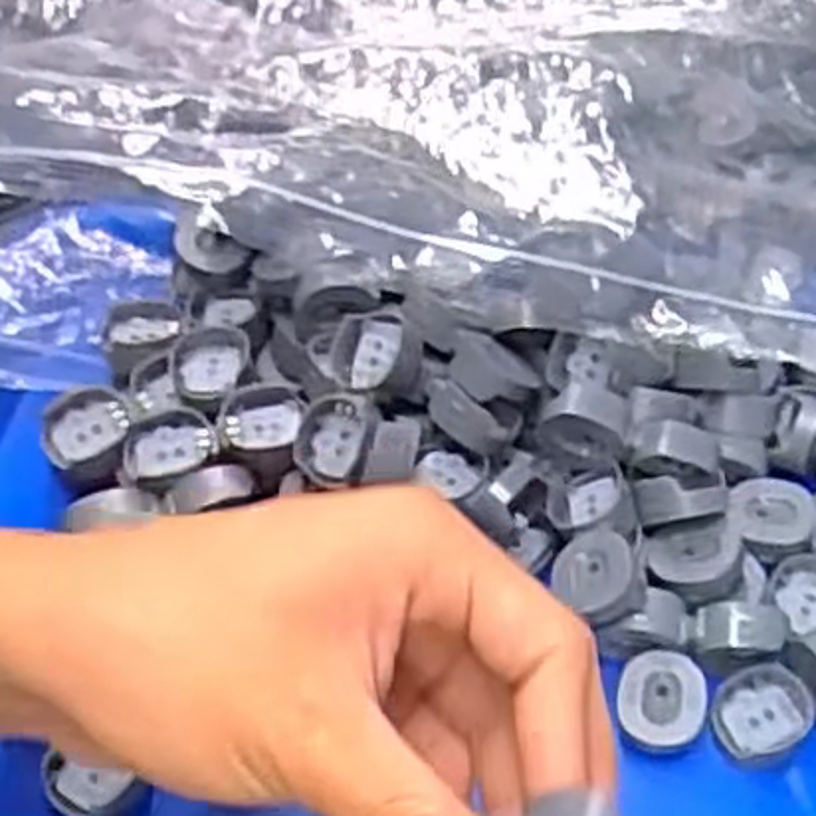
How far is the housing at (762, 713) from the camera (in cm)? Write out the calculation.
Edges: (710, 713), (815, 713)
Actual span ≈ 3.0 cm
Span in the image = 815 - 710 = 105 px
Focal length ≈ 1260 px
Distance from the camera = focal length × actual span / span in the image = 1260 × 3.0 / 105 = 36.0 cm
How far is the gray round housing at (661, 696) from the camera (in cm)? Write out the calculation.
Edges: (661, 649), (661, 755)
Actual span ≈ 3.1 cm
Span in the image = 755 - 649 = 106 px
Distance from the camera = focal length × actual span / span in the image = 1260 × 3.1 / 106 = 36.8 cm
